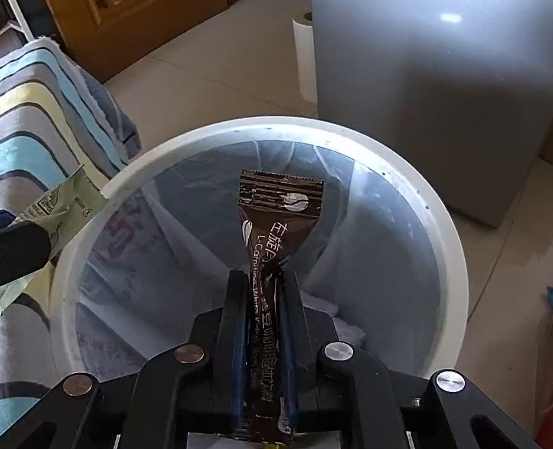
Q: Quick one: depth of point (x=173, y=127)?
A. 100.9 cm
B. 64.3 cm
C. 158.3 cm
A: A.
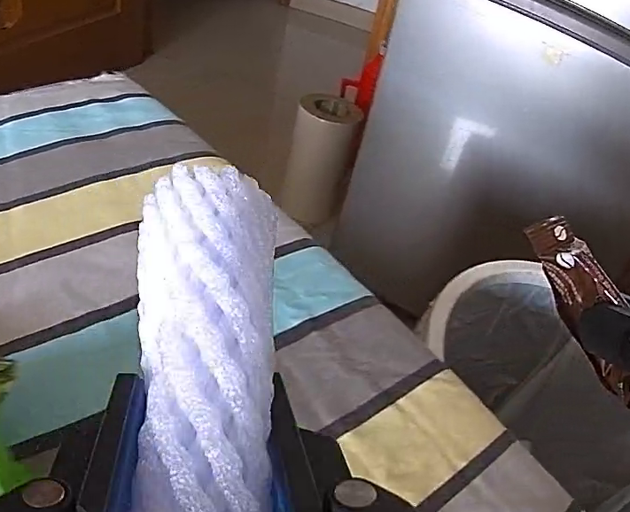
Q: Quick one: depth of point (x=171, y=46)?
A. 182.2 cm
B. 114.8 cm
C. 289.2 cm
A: A.
